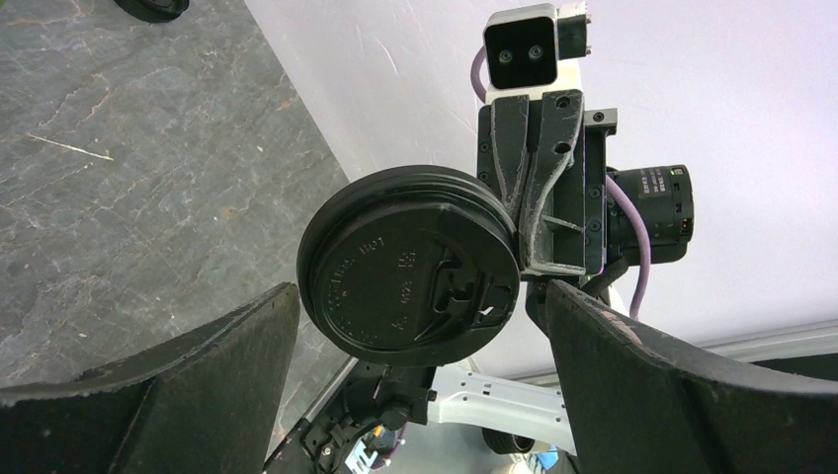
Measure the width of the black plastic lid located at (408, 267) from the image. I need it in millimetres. Around 80 mm
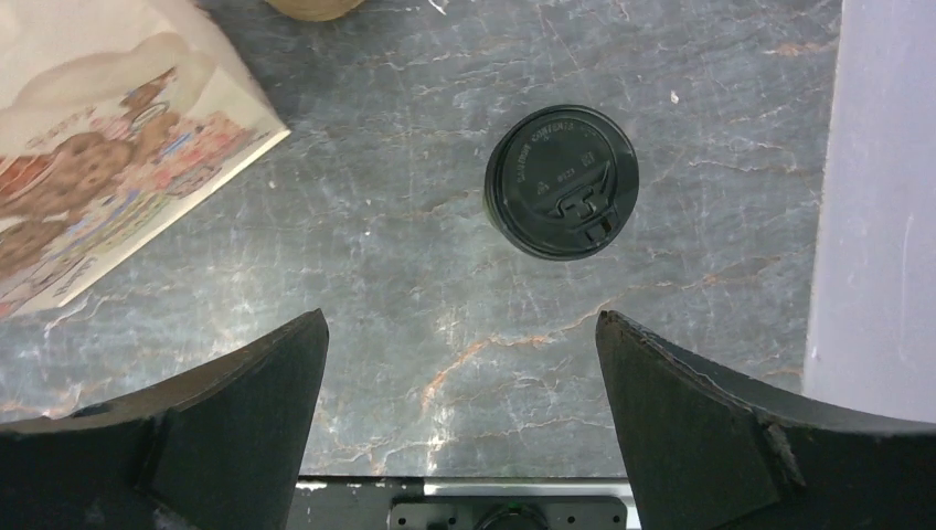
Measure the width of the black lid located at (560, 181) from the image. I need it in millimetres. Around 88 mm
